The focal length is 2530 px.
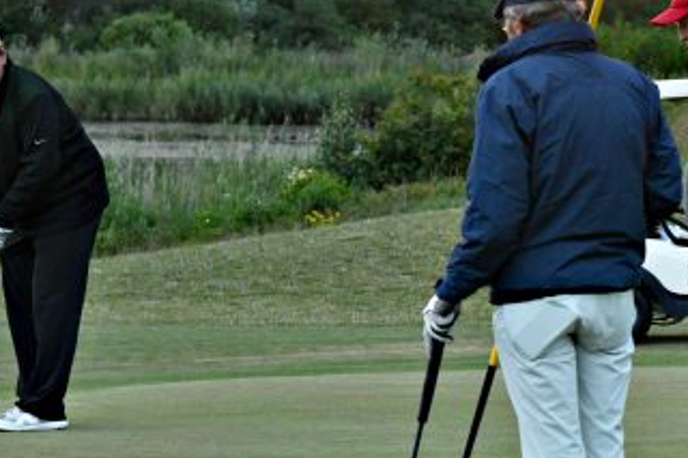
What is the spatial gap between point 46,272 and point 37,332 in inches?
12.4

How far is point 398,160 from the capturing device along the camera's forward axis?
42.2m

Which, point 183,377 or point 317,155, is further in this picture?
point 317,155

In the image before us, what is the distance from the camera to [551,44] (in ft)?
22.8

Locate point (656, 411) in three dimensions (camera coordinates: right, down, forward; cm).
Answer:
(174, 102, 1407)

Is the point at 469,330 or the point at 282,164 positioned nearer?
the point at 469,330

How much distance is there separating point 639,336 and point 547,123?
1509 cm

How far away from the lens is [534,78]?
22.5 feet

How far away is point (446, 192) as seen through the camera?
39595mm

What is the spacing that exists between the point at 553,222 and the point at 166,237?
30.9m

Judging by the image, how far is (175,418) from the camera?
45.3 ft

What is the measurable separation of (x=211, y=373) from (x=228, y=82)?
153 feet

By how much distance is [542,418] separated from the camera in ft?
22.6

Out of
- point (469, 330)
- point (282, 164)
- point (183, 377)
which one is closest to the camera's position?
point (183, 377)

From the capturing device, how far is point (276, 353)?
68.3 ft

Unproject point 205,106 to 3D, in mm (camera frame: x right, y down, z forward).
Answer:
(-3514, -3107, 64185)

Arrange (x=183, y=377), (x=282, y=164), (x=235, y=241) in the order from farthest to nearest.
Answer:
1. (x=282, y=164)
2. (x=235, y=241)
3. (x=183, y=377)

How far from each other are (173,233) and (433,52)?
39.4 meters

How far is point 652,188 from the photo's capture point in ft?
23.5

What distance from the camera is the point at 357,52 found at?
7507cm

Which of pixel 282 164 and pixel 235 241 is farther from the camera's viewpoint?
pixel 282 164

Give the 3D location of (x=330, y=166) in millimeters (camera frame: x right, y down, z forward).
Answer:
(-232, -1037, 42069)

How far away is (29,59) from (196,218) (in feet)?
119
